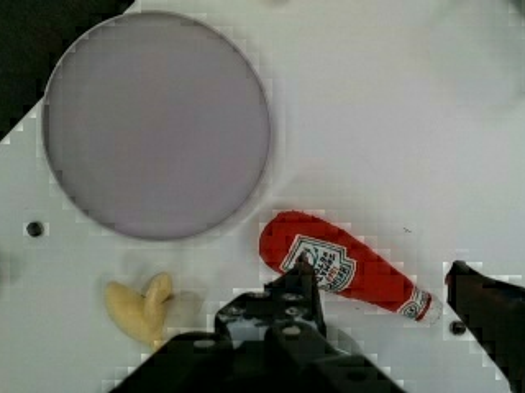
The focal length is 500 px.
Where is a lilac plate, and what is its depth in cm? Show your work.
Position in the image: (156, 123)
Opposite edges: (43, 126), (269, 126)
Apparent span = 269 - 43 = 226 px
Real span ≈ 23.5 cm
Depth = focal length × real span / apparent span = 500 × 23.5 / 226 = 52.0 cm
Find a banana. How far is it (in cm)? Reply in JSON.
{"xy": [140, 303], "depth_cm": 53.8}
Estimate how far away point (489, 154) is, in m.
0.56
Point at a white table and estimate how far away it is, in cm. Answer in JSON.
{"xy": [440, 123], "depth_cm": 55.8}
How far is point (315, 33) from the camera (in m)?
0.56
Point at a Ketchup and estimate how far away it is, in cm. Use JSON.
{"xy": [345, 267], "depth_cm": 52.4}
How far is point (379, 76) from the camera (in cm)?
56.2
